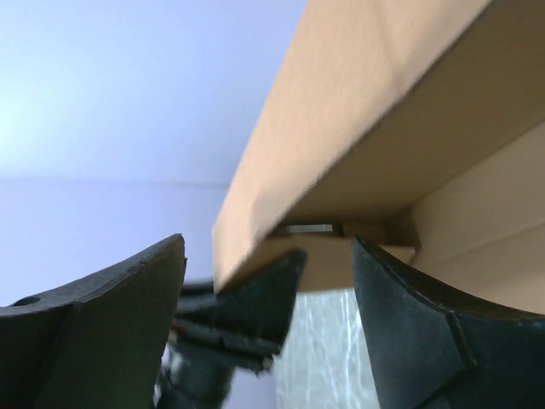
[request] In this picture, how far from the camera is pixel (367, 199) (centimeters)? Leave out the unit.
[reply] 28.2
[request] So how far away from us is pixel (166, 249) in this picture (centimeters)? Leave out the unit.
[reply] 12.5
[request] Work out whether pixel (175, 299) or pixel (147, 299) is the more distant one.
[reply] pixel (175, 299)
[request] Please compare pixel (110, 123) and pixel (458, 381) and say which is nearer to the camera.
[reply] pixel (458, 381)
